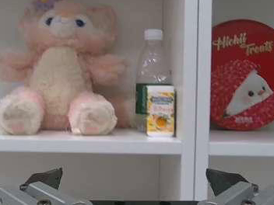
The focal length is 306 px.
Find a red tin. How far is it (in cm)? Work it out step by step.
Position in the image: (254, 75)
Endpoints: (254, 21), (254, 129)
Apparent size = 129 - 21 = 108 px
Real size ≈ 21.0 cm
Distance = focal length · real size / apparent size = 306 · 21.0 / 108 = 59.5 cm
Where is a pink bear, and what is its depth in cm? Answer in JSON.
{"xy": [62, 71], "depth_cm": 54.0}
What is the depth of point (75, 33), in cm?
55.6
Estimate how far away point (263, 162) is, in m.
0.67
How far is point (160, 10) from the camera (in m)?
0.66
